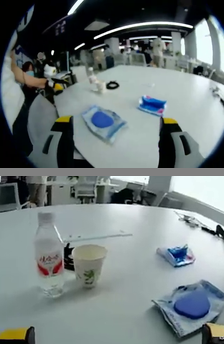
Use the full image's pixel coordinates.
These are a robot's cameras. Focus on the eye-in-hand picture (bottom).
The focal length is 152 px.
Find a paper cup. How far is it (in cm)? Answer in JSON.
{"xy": [88, 266], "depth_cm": 29.8}
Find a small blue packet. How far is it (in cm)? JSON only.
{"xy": [176, 255], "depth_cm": 51.1}
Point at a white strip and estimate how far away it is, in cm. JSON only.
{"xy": [94, 237], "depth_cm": 57.3}
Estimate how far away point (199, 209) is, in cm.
214.3
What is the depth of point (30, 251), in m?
0.428
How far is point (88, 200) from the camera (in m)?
3.174
